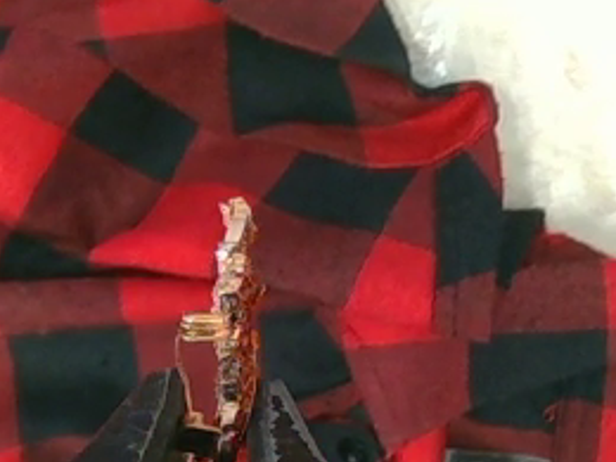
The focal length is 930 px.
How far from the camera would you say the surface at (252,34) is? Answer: The surface at (252,34) has a depth from the camera of 28.5 cm.
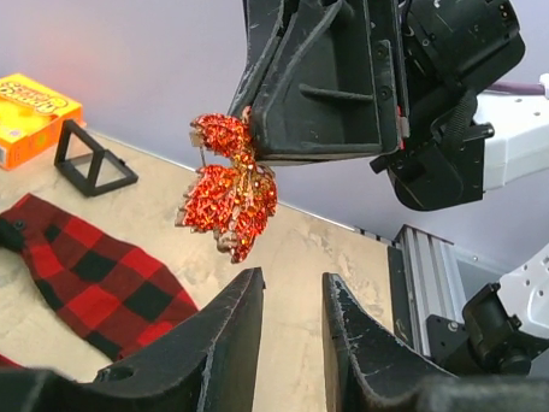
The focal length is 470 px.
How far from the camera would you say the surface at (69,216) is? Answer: The surface at (69,216) has a depth from the camera of 55.2 cm.
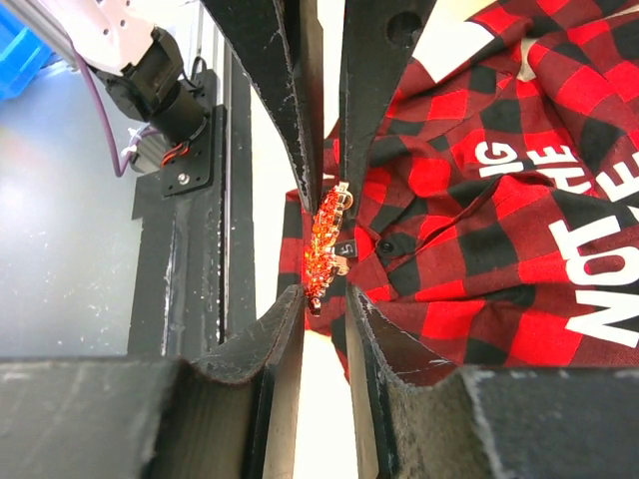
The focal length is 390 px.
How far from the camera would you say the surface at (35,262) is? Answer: The surface at (35,262) has a depth from the camera of 52.1 cm.
